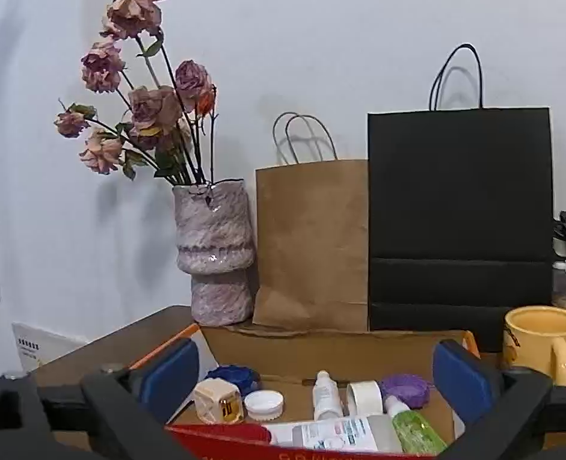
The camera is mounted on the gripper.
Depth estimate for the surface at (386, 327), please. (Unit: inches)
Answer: 23.7 in
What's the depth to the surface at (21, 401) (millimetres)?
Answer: 73 mm
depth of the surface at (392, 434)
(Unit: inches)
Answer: 13.4 in
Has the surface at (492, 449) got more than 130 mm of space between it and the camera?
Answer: no
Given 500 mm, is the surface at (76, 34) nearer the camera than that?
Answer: no
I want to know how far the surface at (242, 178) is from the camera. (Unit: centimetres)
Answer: 80.1 cm
